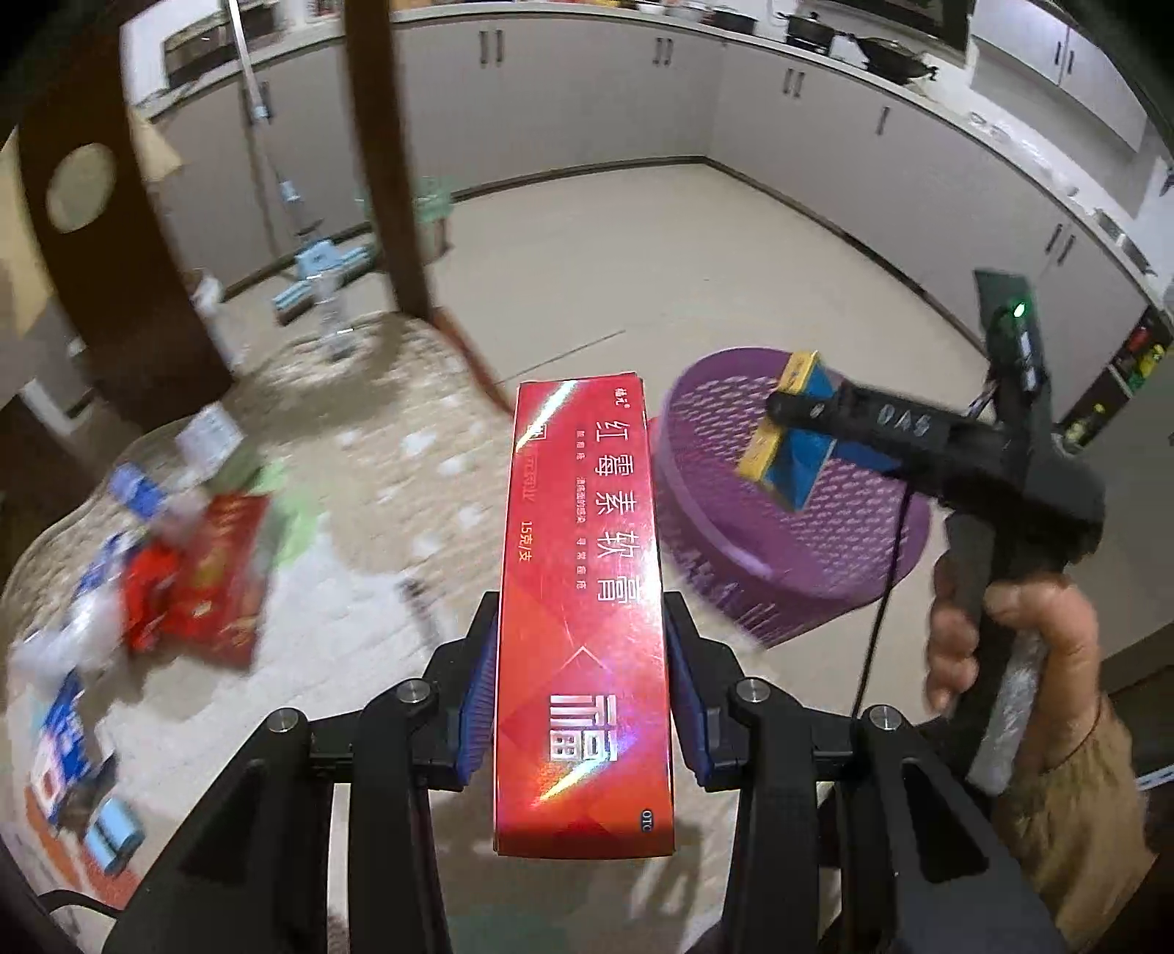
Prompt: What's the minimum gripper opening that fits around the long red box? Give it in centimeters. Tell me briefly.
Response: roughly 3.9 cm

Prompt: Depth estimate for the long red box, please. Give it in centimeters. Tell me briefly.
Response: It's about 10.6 cm away.

Prompt: Could you estimate how far the quilted chair cushion is from the camera? Give it in centimeters. Tell me briefly.
Response: Maybe 24.6 cm.

